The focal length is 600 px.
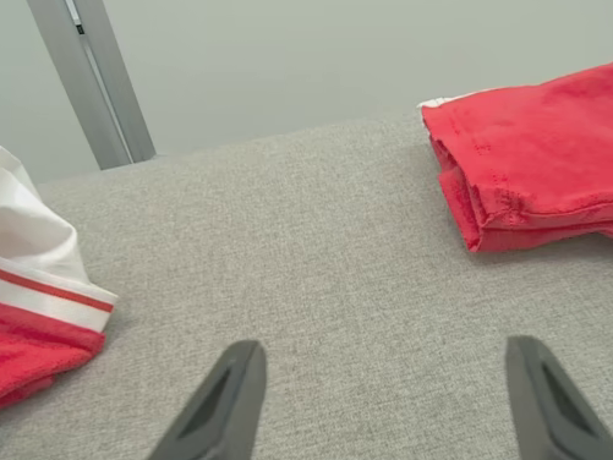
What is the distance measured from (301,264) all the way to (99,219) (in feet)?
0.439

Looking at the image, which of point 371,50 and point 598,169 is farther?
point 371,50

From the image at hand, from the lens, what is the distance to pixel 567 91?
0.309 m

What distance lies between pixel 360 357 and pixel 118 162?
564 millimetres

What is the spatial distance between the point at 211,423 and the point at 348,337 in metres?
0.157

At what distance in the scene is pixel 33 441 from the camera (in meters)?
0.222

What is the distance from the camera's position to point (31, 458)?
0.708 ft

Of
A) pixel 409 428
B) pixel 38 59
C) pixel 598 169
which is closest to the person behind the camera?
pixel 409 428

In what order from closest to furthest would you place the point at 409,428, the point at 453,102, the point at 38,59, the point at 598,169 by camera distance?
1. the point at 409,428
2. the point at 598,169
3. the point at 453,102
4. the point at 38,59

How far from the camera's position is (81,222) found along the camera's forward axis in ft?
1.165

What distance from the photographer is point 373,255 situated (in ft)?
0.935

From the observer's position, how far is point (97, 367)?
24.9cm

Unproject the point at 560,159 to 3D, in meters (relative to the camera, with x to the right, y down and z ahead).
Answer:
(0.113, -0.031, 0.264)

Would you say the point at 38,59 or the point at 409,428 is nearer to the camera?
the point at 409,428

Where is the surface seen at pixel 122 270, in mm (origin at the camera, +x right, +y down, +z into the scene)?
(-90, 21, 304)

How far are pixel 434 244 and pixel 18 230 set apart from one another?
0.573 feet

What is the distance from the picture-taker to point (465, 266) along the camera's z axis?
268 millimetres

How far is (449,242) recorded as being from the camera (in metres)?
0.286

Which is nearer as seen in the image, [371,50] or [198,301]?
[198,301]

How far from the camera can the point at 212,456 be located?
8.1 cm

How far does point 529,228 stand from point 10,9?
0.573 m

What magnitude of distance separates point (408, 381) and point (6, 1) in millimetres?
589

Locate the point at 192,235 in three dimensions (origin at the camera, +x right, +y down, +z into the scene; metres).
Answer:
(-0.059, 0.004, 0.322)
